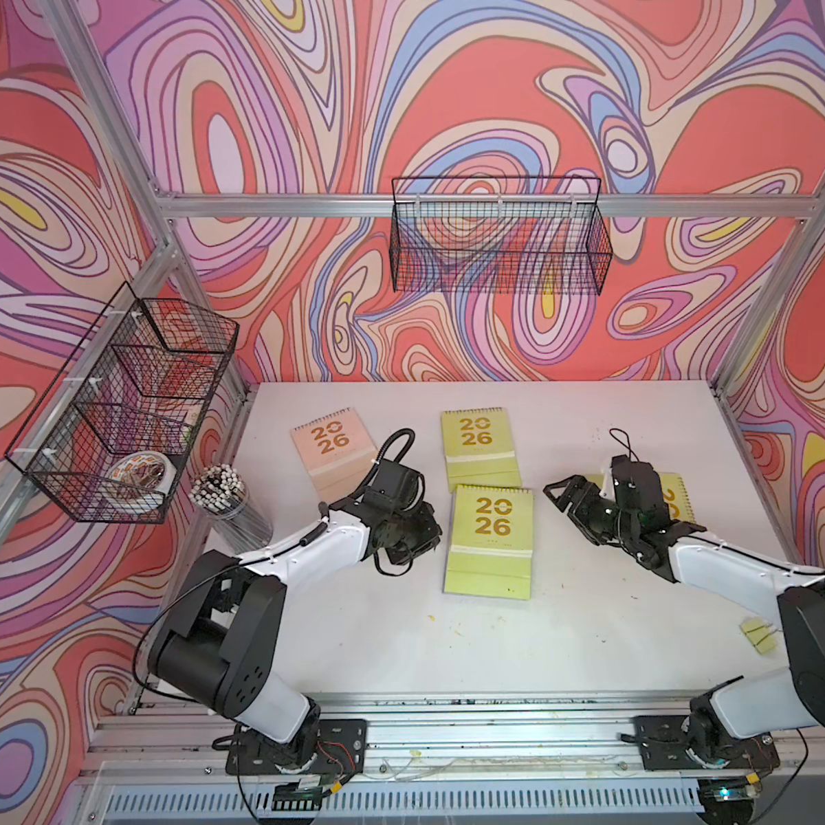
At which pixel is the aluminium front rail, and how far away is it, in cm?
(572, 764), 74.0 cm
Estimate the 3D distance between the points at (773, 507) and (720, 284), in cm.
48.5
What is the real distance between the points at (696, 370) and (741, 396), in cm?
11.8
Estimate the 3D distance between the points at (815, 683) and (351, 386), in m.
1.05
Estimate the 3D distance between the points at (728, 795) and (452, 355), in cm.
94.6
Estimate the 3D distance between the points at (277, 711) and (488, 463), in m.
0.63
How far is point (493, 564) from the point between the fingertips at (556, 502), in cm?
16.1
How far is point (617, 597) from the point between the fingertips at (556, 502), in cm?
20.1
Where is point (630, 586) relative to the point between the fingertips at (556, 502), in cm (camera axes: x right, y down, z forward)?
13.3, 15.3, -0.2
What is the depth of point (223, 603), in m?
0.49
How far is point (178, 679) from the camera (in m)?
0.45
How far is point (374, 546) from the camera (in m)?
0.67
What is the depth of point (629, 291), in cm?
107.9
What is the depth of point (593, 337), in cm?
116.3
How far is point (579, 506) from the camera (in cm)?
80.4
